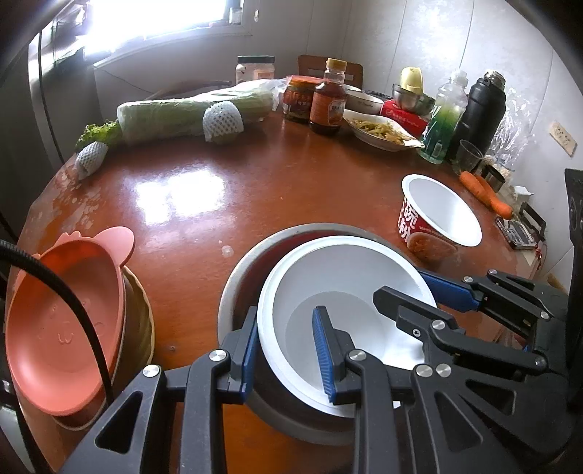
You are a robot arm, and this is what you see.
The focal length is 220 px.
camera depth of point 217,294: 16.9 centimetres
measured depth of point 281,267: 12.4 centimetres
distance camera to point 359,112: 47.2 centimetres
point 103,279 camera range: 11.8 centimetres
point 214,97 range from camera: 29.3 centimetres
